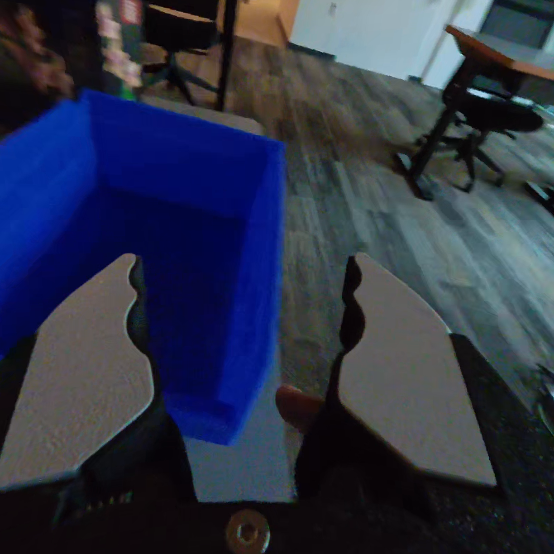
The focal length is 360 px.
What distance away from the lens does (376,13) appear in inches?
159.26

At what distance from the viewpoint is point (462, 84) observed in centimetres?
206.5

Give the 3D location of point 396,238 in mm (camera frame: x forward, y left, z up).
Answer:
(1839, -579, 186)

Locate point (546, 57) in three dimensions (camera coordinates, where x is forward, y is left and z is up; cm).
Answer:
(202.2, -138.7, 113.7)

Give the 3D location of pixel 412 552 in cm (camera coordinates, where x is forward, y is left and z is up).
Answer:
(4.9, -1.8, -3.6)

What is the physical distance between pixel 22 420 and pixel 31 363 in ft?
0.049

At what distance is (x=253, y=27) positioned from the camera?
4416 millimetres

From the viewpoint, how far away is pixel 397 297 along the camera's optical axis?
4.08 inches

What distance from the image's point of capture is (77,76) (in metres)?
0.370

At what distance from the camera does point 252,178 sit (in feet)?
1.356

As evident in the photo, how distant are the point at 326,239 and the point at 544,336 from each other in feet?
3.192

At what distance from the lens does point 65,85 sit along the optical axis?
1.252 feet

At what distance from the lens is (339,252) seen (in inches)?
64.31

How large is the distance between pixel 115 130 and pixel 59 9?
4.43 inches

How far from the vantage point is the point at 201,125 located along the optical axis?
1.243 feet

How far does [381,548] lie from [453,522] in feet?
0.047
